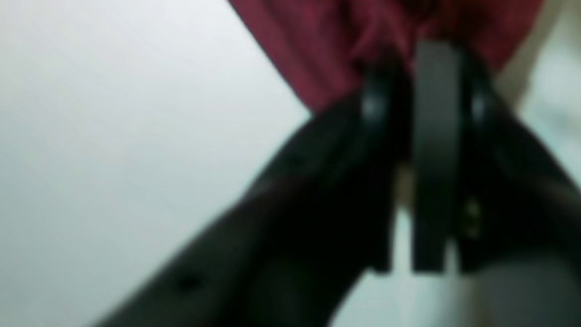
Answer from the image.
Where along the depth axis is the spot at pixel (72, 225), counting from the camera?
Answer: Approximately 172 millimetres.
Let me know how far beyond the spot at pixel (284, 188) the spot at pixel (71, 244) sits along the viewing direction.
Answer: About 89 millimetres further away.
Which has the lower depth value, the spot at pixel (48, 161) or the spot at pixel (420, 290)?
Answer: The spot at pixel (420, 290) sits closer.
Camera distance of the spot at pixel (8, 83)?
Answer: Maybe 181 millimetres.
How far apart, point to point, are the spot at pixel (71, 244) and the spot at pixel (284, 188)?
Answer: It's about 109 millimetres.
